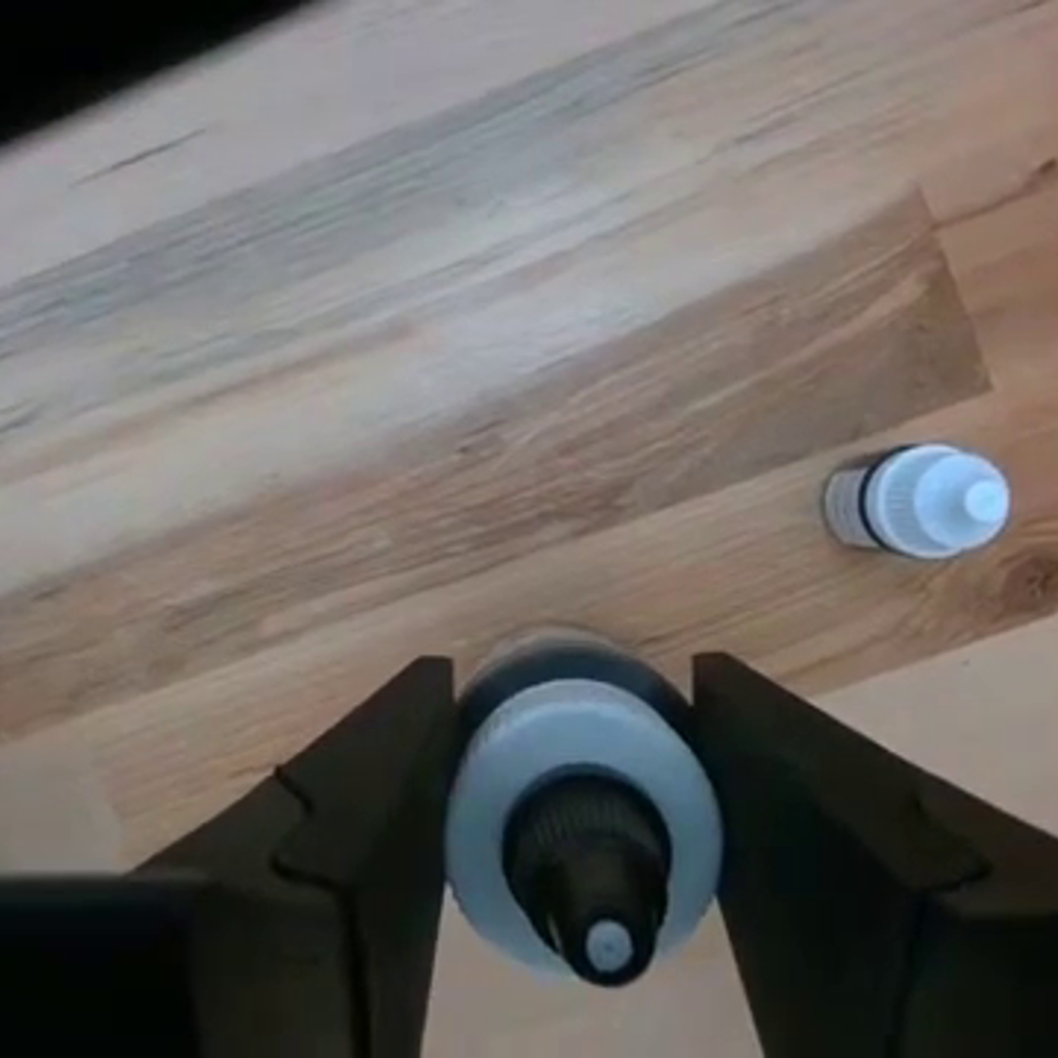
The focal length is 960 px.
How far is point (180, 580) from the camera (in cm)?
19.2
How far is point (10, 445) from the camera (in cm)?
19.4
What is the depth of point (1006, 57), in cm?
17.6
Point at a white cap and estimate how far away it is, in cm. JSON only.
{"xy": [936, 486], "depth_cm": 14.0}
